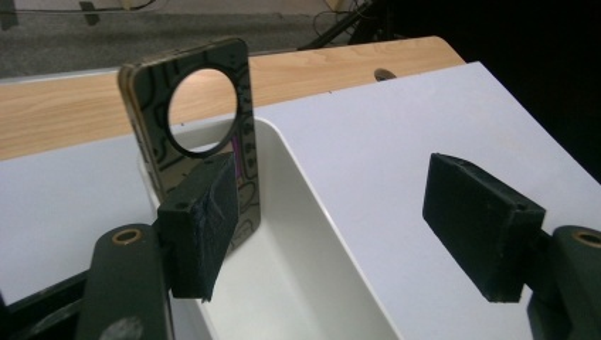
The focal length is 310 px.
Prompt: Say whether pixel column 30, row 197 sits closer to the lens than pixel column 180, row 23 does. True or false?
Response: True

Prompt: Straight-line distance, pixel column 257, row 214 to pixel column 30, row 197?
Response: Roughly 17.9 centimeters in a straight line.

Prompt: Who is nearer to the camera, pixel column 431, row 308 or pixel column 82, row 235?
Response: Pretty sure it's pixel column 82, row 235.

Prompt: How far is pixel column 484, row 299 away from pixel column 82, row 235?
Response: I'd say 39.3 centimeters.

